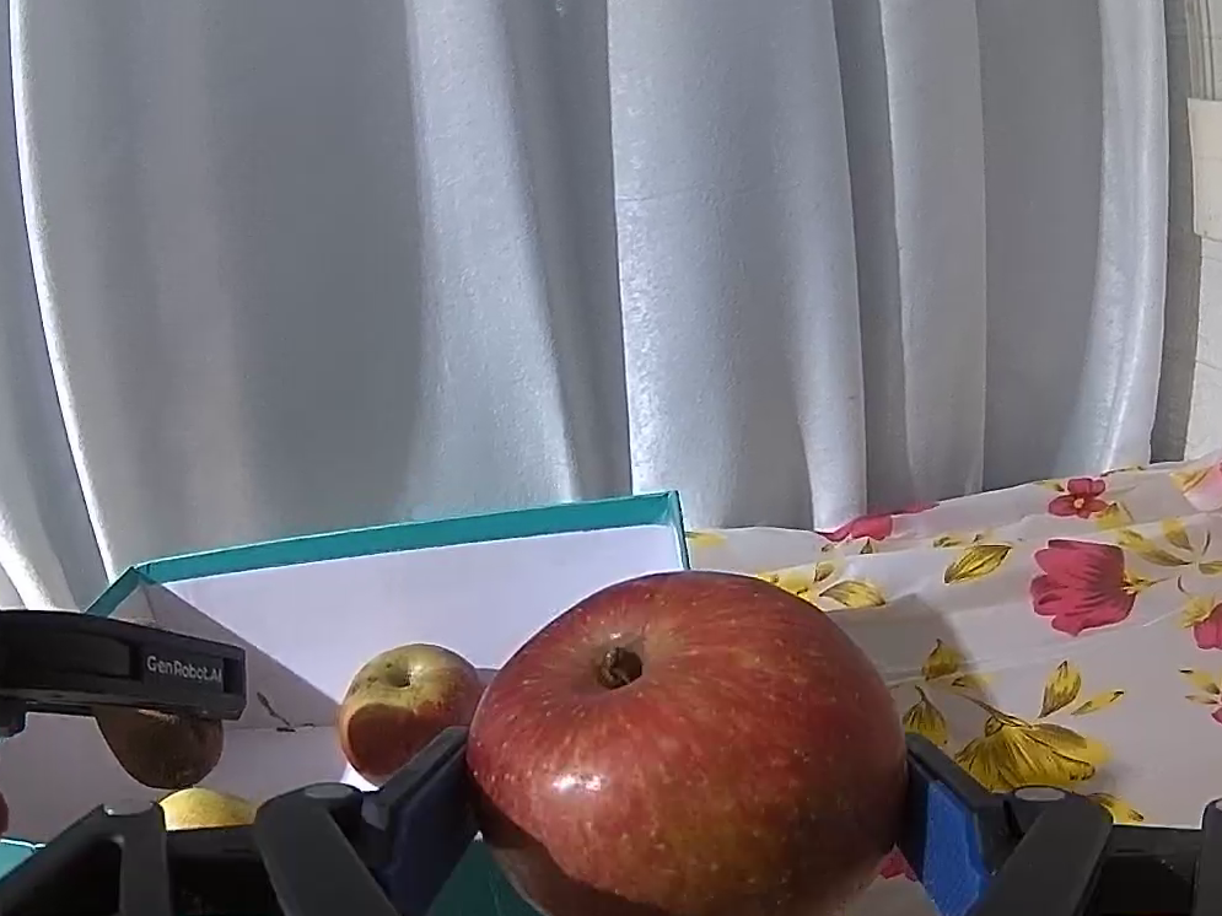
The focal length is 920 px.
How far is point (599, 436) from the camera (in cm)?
55.8
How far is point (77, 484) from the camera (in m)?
0.483
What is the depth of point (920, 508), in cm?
56.5
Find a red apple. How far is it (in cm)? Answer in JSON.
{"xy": [689, 760], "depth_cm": 10.5}
